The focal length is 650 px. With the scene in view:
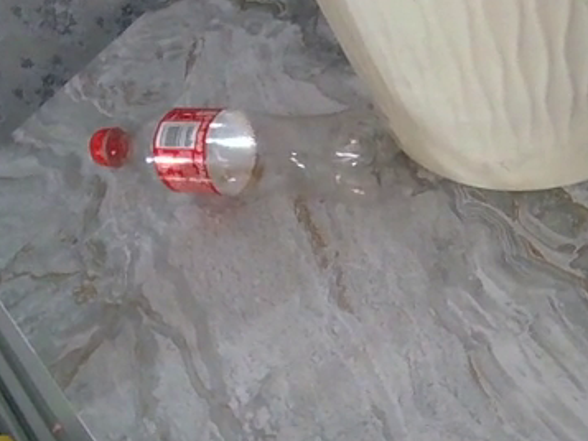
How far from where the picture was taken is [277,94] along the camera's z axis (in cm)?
52.1

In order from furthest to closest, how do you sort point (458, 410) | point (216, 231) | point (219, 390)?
point (216, 231), point (219, 390), point (458, 410)

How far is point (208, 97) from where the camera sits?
1.814 ft

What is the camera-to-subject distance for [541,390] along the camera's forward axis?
0.323m

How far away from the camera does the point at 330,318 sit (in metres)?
0.394

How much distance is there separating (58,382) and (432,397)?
0.260 metres

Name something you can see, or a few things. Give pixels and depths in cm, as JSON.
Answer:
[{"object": "bin", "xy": [539, 38], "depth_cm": 27.5}]

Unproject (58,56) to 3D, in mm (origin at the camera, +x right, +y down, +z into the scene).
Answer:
(-251, -175, 697)

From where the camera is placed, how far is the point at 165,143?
0.446m

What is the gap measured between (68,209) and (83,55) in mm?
246

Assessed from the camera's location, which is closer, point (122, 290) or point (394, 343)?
point (394, 343)

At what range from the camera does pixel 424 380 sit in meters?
0.350

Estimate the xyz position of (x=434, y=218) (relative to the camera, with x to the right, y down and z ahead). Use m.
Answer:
(0.088, -0.002, 0.403)

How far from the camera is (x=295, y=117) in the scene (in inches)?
19.65

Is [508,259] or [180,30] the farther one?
[180,30]

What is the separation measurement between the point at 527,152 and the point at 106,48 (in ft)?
1.521

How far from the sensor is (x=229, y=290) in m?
0.434

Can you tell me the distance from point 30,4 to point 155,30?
0.131 metres
